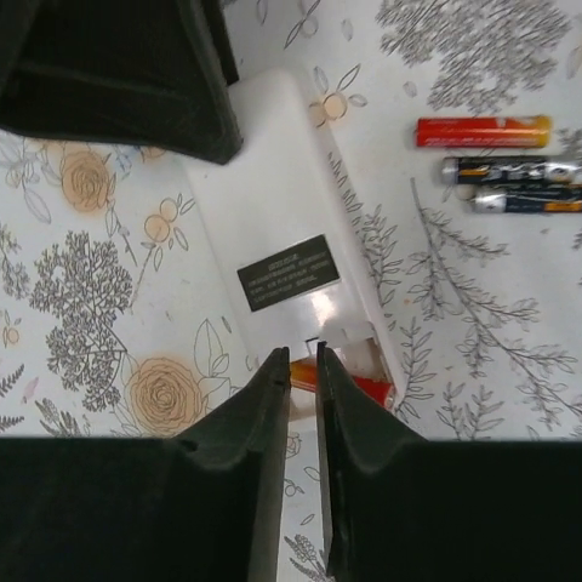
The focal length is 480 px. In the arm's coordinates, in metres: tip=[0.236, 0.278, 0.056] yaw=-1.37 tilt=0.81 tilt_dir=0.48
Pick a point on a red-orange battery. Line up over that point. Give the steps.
Red-orange battery: pixel (437, 132)
Spot straight below the gripper: (323, 341)
Offset right in the picture ≈ 0.038 m
Offset up in the picture ≈ 0.074 m
Picture right, in the arm's axes = (cos(yaw), sin(yaw)) = (cos(-1.37), sin(-1.37)) = (0.199, -0.980)
Picture up, in the arm's axes = (-sin(yaw), cos(yaw)) = (0.980, 0.199)
Move = offset right · picture right + offset up · picture up = 0.038 · (0.199, -0.980) + 0.074 · (0.980, 0.199) = (0.080, -0.023) m
New position = tip + move = (0.236, 0.278) + (0.080, -0.023) = (0.316, 0.255) m
Distance to move = √(0.080² + (-0.023)²) = 0.083 m
Lined up to begin with (within 0.02 m)? 0.083 ≥ 0.02, so no
